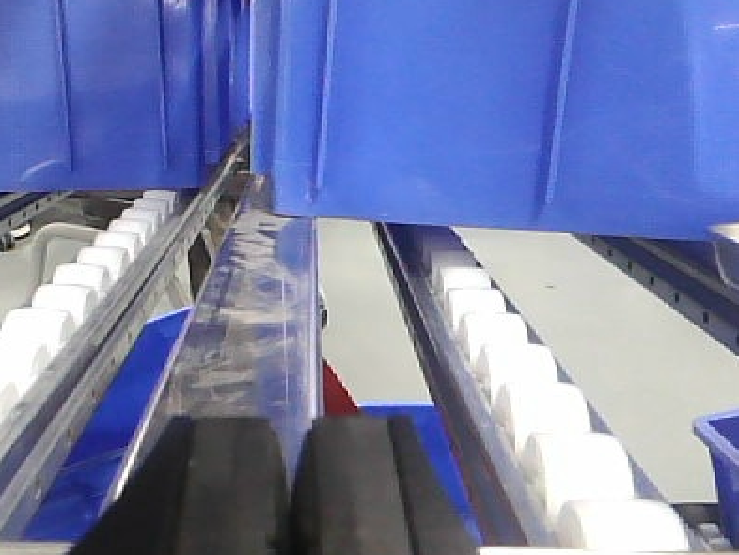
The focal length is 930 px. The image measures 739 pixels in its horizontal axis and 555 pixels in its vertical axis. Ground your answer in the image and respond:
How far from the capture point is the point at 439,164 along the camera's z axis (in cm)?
41.9

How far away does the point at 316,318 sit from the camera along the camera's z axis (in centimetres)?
31.6

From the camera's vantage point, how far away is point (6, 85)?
59.6 centimetres

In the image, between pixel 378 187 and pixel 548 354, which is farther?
pixel 378 187

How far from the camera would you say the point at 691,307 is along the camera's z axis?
44.7 centimetres

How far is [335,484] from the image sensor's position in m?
0.09

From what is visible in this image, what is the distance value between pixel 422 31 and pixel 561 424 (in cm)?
18.8

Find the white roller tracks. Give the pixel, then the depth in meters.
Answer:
(17, 360), 0.324 meters

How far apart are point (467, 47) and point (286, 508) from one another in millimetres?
334

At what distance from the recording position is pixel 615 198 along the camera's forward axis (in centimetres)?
43.3

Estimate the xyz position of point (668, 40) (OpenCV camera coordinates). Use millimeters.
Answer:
(127, -102, 406)

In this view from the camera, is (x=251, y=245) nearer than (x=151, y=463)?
No

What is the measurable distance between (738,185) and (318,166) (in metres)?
0.19

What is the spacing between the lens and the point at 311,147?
41.0 cm

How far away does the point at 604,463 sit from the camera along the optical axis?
26.1 centimetres

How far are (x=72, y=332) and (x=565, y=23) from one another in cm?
24.4

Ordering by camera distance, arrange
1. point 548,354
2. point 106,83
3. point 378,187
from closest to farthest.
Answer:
point 548,354 → point 378,187 → point 106,83

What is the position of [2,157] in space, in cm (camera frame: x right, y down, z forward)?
(-25.3, -8.2, 61.4)
